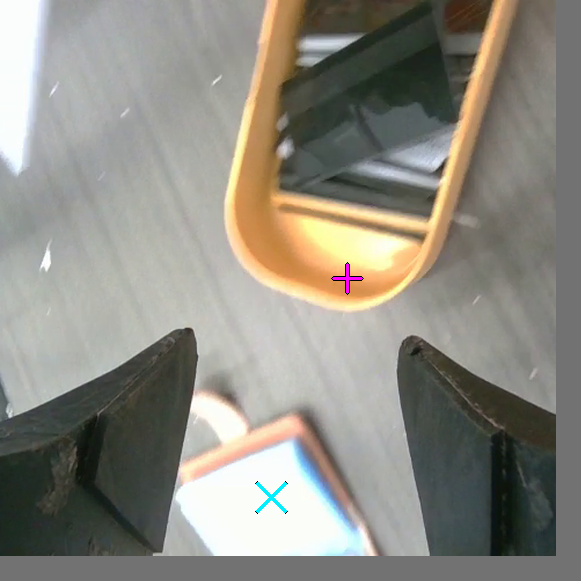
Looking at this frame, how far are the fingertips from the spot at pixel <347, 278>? 4.5 inches
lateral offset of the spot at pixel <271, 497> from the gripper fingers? Left by 0.6 inches
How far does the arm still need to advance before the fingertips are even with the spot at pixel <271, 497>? 0.4 inches
